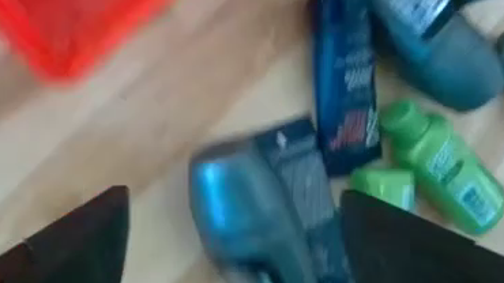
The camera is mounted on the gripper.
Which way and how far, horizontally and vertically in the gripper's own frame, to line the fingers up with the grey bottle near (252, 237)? Go 1.6 cm to the right and 6.1 cm down.
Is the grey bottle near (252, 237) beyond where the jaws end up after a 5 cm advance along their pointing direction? yep
